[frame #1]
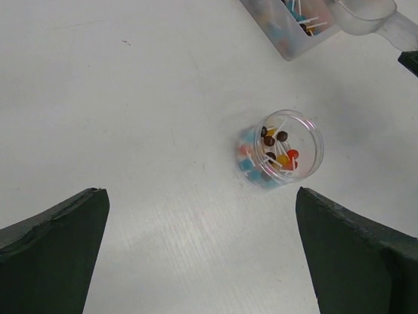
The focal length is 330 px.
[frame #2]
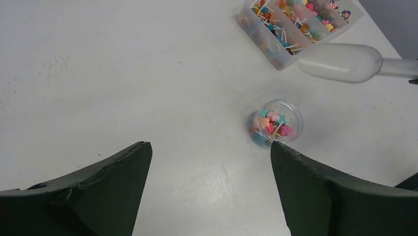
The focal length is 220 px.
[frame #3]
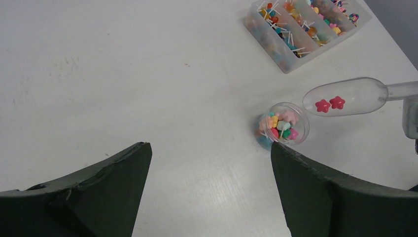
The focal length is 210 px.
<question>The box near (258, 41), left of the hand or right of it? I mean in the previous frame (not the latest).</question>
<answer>right</answer>
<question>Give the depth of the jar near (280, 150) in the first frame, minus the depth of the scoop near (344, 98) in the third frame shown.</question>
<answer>9.3 centimetres</answer>
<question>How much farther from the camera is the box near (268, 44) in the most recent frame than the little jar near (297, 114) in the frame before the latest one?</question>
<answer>8.4 centimetres</answer>
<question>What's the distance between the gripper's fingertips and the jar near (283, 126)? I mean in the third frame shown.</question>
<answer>27.9 centimetres</answer>
